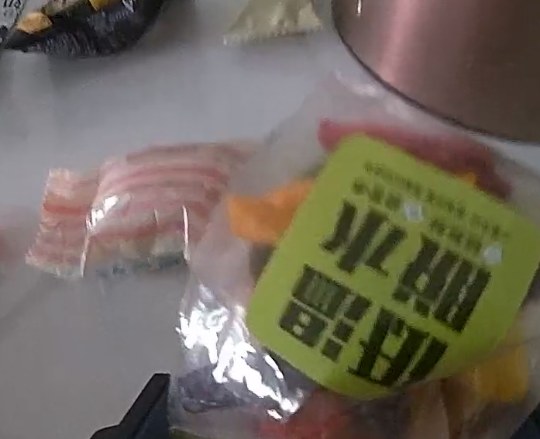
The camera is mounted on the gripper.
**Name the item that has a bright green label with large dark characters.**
A clear plastic bag of colourful snack pieces

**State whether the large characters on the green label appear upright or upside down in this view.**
The large characters appear upside down and tilted.

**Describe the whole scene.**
Several packaged items lie on a pale, smooth surface, with a clear bag bearing a green label in front and a small red-and-white striped packet beside it. Part of a shiny, pinkish-brown rounded object stands at the top right, and a dark packet and a small pale gold wrapper are at the top. A dark gripper part shows at the bottom edge.

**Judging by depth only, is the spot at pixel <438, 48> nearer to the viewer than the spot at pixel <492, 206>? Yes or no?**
No

